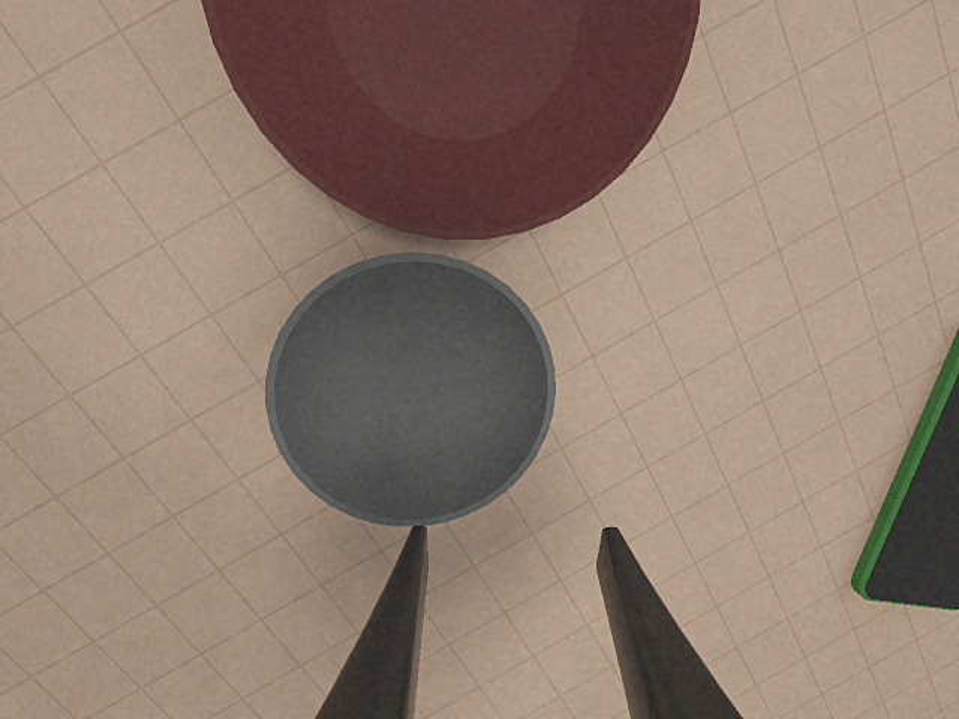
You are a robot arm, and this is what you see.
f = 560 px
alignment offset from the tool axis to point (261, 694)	107mm left; 151mm down
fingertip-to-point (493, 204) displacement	3mm left; 56mm up; 102mm forward
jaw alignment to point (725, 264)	95mm right; 24mm up
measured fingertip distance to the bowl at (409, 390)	100mm
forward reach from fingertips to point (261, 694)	47mm
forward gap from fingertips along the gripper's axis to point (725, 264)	127mm
